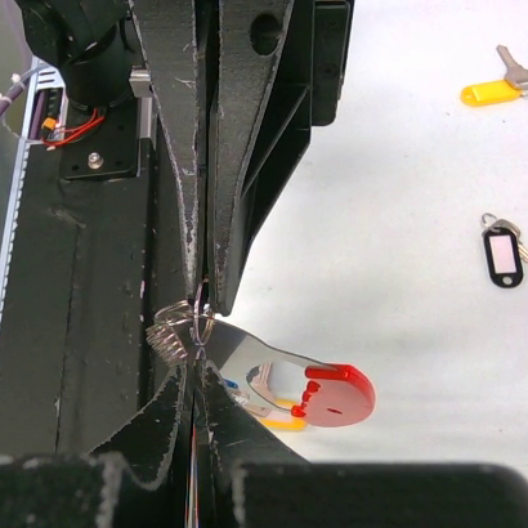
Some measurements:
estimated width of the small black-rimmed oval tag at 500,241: 2.3 centimetres.
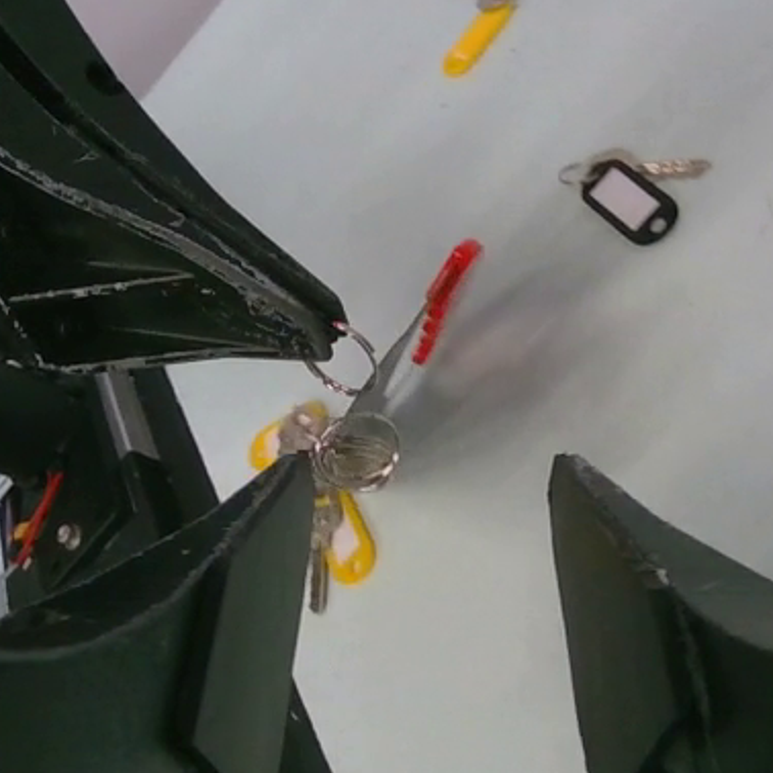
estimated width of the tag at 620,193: 2.1 centimetres.
